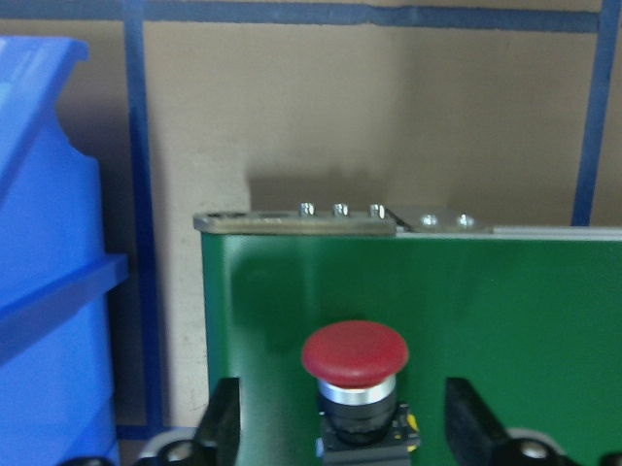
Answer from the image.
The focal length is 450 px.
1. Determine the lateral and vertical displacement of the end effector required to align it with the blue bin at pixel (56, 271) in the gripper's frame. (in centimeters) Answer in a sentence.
It's 12cm left and 4cm up.
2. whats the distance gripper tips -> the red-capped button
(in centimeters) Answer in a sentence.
I estimate 2cm.
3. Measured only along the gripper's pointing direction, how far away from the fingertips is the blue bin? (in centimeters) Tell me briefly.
Estimated 4cm.
